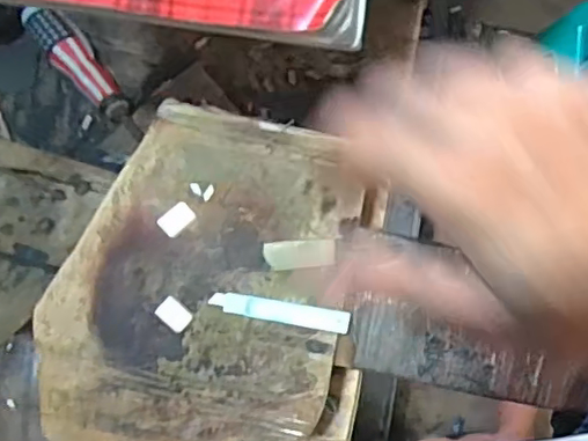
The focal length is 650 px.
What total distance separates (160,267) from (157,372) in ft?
0.228

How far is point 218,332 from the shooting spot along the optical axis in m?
0.455

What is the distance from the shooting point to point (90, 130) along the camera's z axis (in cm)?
56.1

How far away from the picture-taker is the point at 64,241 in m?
0.510

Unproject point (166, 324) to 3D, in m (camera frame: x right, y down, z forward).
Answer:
(-0.081, 0.070, 0.458)

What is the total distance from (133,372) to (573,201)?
1.160 ft

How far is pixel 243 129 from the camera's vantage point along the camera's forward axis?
469 millimetres

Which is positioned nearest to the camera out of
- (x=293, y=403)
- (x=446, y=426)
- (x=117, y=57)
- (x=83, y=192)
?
(x=293, y=403)

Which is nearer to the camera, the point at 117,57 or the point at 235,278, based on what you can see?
the point at 235,278

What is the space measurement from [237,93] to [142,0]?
194 mm

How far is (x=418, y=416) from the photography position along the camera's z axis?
1.257m

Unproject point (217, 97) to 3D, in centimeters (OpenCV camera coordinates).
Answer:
(-5.4, -9.2, 52.4)

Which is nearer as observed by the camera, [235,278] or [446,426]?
[235,278]

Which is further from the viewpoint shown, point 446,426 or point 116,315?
point 446,426

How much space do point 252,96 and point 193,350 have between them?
198 mm

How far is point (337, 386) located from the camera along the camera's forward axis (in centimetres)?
49.2

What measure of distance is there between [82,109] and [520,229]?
0.452 m

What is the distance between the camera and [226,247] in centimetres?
46.0

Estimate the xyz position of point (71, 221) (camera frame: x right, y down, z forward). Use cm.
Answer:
(-15.2, 0.2, 51.1)

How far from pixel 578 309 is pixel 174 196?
33.6cm

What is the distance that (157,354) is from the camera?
460 mm

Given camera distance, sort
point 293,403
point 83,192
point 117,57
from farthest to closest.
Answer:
point 117,57 → point 83,192 → point 293,403

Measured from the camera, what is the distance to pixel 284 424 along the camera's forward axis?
0.441 metres
